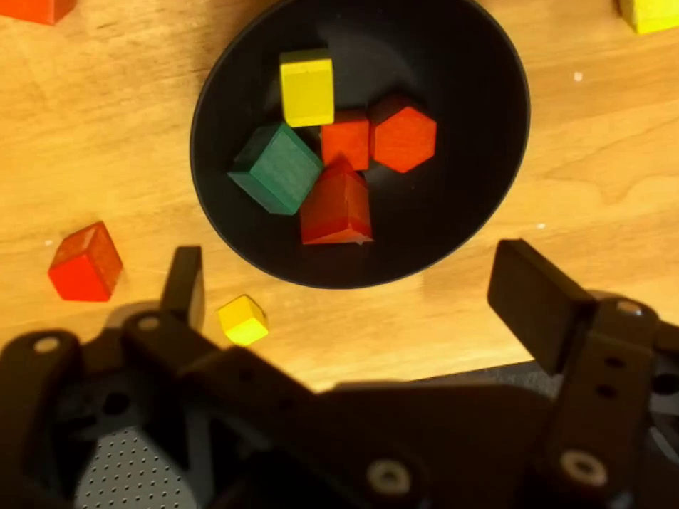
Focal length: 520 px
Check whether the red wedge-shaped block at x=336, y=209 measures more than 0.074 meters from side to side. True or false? False.
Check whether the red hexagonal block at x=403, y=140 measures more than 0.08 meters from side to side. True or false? False.
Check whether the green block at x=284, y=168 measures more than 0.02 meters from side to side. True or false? True.
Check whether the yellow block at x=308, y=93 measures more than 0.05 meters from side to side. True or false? False.
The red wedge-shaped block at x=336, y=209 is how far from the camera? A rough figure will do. 0.30 meters.
